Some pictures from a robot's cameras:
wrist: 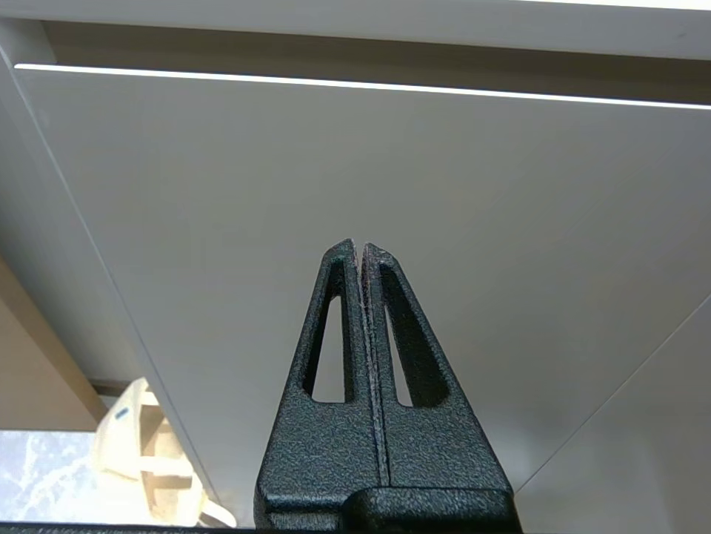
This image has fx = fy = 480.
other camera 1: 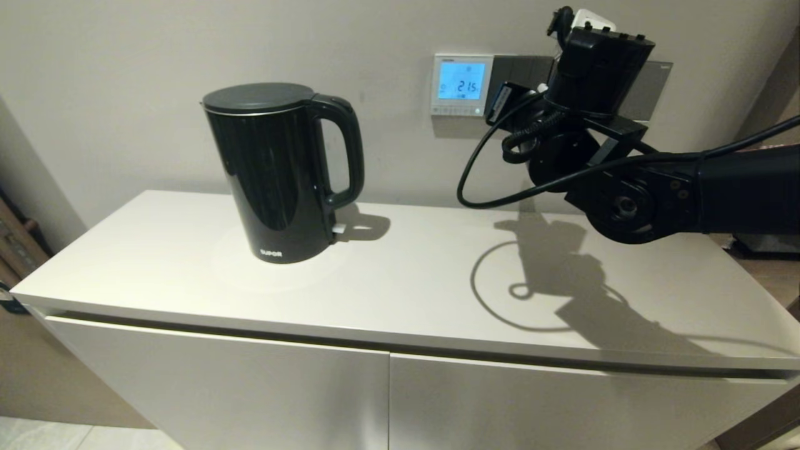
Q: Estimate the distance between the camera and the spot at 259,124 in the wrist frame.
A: about 19.1 centimeters
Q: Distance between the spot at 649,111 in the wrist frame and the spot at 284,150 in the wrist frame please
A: about 14.7 centimeters
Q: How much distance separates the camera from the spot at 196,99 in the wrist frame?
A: about 18.8 centimeters
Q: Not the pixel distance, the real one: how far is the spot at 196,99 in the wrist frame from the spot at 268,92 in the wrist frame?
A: about 2.9 centimeters
